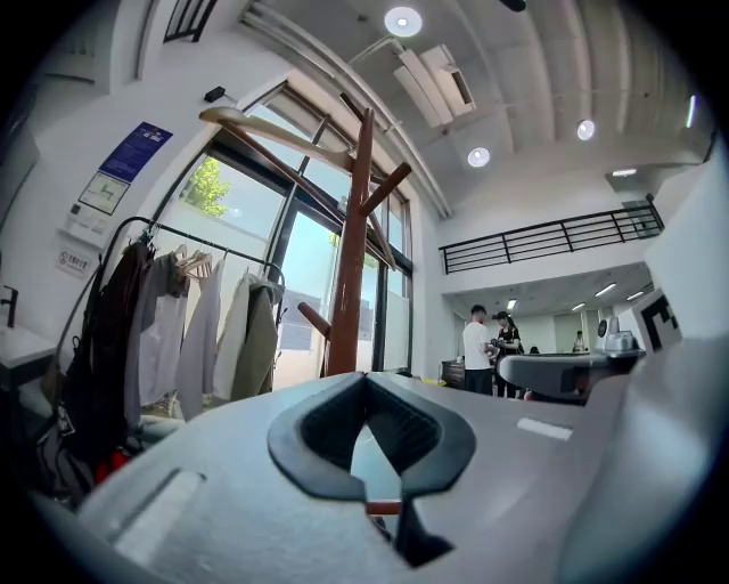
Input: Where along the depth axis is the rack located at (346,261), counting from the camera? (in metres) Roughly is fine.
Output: Relative to the camera, the rack located at (346,261) sits at a depth of 0.2 m.
